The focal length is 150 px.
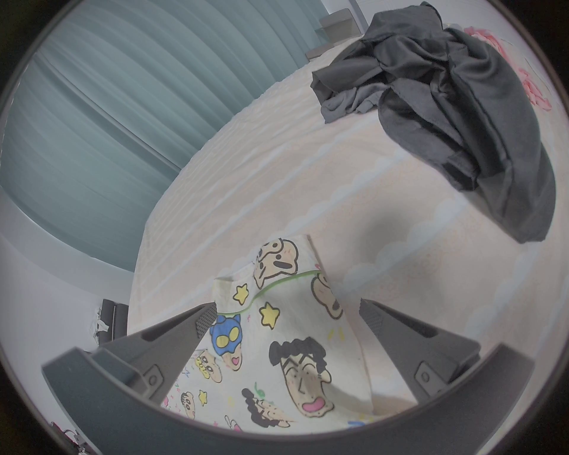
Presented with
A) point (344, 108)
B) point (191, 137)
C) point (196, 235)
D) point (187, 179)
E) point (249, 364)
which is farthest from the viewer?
point (191, 137)

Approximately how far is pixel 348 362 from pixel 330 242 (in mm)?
91

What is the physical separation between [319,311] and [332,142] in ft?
0.646

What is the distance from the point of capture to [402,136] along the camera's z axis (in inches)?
4.88

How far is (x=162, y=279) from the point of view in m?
0.297

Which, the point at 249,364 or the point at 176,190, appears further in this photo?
the point at 176,190

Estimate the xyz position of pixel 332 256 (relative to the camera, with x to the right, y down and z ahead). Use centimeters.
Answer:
(4.0, 2.4, 12.2)

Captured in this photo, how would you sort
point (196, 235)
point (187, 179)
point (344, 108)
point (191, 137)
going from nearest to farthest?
1. point (344, 108)
2. point (196, 235)
3. point (187, 179)
4. point (191, 137)

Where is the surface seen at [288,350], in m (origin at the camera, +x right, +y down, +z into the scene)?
(0.003, 0.088, 0.092)

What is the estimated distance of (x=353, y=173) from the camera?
14.6 cm

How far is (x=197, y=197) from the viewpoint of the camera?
372 mm

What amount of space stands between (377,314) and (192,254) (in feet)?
0.949

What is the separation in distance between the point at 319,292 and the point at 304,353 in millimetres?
44

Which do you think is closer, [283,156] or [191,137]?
[283,156]

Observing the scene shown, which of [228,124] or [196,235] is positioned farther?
[228,124]

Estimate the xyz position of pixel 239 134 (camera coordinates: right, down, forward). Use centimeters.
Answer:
(-14.6, -29.7, 43.4)

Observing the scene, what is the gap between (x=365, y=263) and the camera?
10.6 cm

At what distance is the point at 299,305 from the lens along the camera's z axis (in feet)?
0.333

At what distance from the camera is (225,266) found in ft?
0.620

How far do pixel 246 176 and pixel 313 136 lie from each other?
0.135m

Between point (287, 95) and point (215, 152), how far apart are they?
12.40 inches

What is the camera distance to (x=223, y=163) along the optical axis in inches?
14.85

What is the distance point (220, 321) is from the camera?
5.25 inches
